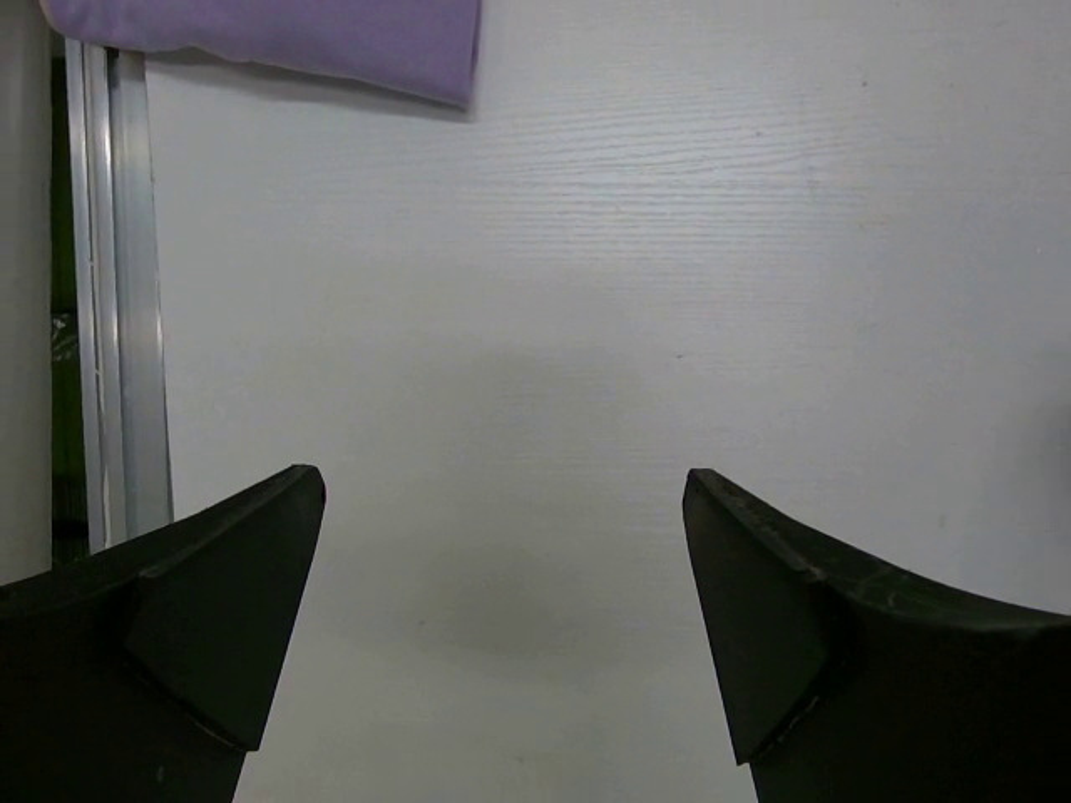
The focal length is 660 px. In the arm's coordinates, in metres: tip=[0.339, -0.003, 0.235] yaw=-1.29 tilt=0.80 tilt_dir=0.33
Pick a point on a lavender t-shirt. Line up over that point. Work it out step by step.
Lavender t-shirt: pixel (407, 46)
Going straight down, the gripper lands at: (536, 404)
Offset right in the picture ≈ -0.065 m
Offset up in the picture ≈ 0.183 m
Picture right, in the arm's axes = (cos(yaw), sin(yaw)) = (cos(-1.29), sin(-1.29)) = (0.277, -0.961)
Picture up, in the arm's axes = (-sin(yaw), cos(yaw)) = (0.961, 0.277)
Move = offset right × picture right + offset up × picture up = -0.065 × (0.277, -0.961) + 0.183 × (0.961, 0.277) = (0.158, 0.113) m
Target = tip + move = (0.339, -0.003) + (0.158, 0.113) = (0.497, 0.110) m
Length of the move = √(0.158² + 0.113²) = 0.194 m
Lined up before moving (within 0.02 m)? 0.194 ≥ 0.02, so no
